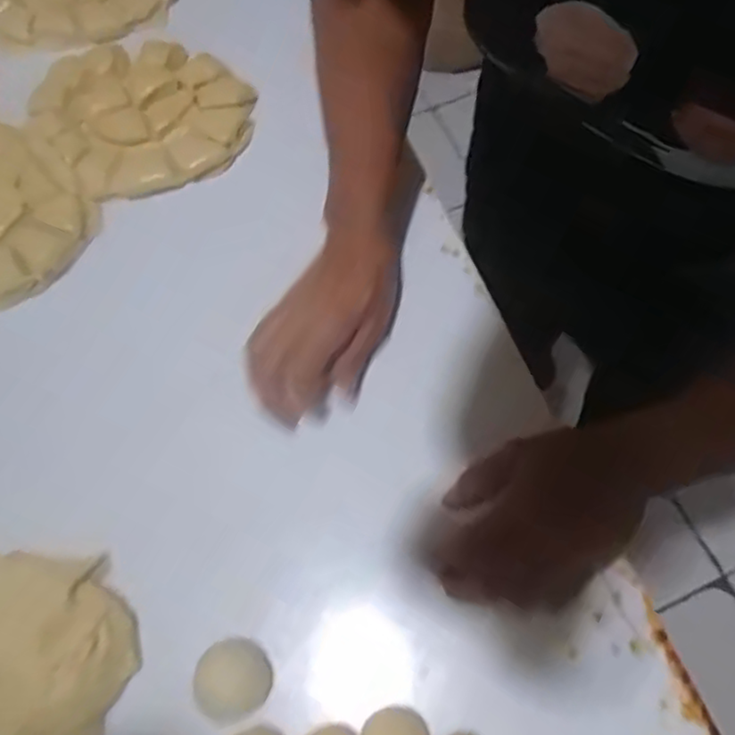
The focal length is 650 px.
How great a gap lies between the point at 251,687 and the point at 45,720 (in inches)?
4.78

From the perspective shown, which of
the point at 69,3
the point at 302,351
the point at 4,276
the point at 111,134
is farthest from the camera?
the point at 69,3

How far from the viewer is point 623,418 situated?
47.6cm

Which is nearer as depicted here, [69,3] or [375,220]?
[375,220]

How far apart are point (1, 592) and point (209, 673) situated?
5.84 inches

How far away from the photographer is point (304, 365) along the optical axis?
47.7 cm

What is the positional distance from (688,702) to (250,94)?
0.62 meters

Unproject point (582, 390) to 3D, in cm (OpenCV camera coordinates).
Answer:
(16.8, 1.5, 49.4)

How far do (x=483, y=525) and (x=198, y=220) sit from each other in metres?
1.05

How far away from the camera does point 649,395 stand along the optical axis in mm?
472

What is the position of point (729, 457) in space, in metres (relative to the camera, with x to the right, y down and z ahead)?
(0.242, 0.057, 0.425)

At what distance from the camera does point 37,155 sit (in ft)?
2.00

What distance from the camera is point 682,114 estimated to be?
0.33 metres

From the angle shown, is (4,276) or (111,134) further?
(111,134)

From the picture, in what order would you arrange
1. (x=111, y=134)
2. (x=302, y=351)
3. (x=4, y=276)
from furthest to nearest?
(x=111, y=134), (x=4, y=276), (x=302, y=351)

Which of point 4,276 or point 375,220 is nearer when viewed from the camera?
point 375,220

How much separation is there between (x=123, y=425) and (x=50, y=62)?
0.44 metres

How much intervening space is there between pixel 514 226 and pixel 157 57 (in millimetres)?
407

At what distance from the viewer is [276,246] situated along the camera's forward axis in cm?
139.2

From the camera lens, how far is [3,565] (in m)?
0.47

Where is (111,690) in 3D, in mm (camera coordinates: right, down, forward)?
(-162, 204, 449)

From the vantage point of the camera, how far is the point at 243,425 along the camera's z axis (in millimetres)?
992

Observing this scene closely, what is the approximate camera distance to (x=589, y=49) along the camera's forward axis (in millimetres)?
331
